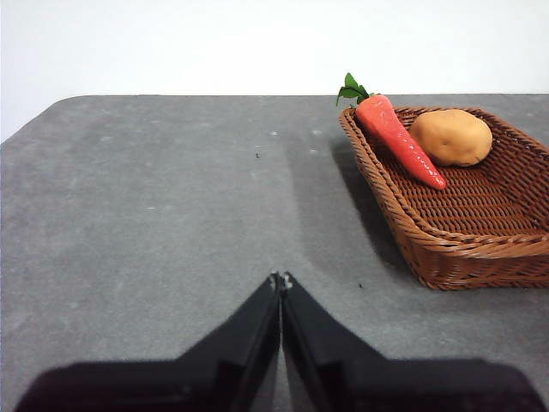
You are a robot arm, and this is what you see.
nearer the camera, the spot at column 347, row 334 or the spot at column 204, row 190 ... The spot at column 347, row 334
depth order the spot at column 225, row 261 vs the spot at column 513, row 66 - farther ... The spot at column 513, row 66
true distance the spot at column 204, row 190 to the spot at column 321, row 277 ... 17.6 cm
